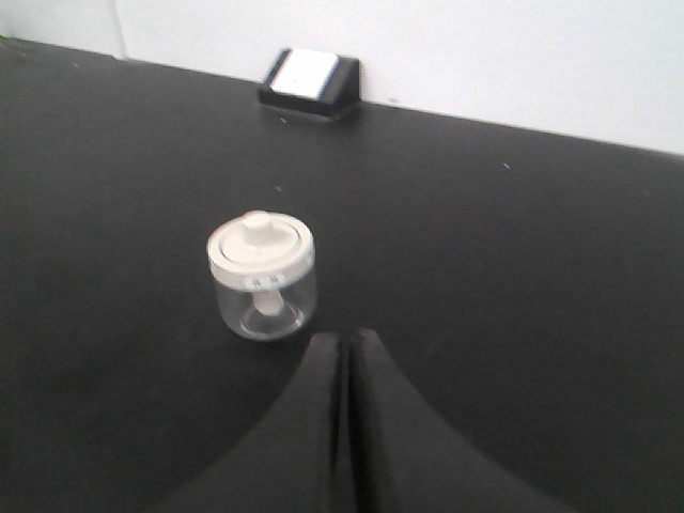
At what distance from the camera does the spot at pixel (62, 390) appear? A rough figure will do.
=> Its depth is about 40 centimeters.
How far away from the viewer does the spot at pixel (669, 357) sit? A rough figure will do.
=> Roughly 41 centimeters from the viewpoint.
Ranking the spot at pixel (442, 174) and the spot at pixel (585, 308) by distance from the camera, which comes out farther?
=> The spot at pixel (442, 174) is deeper.
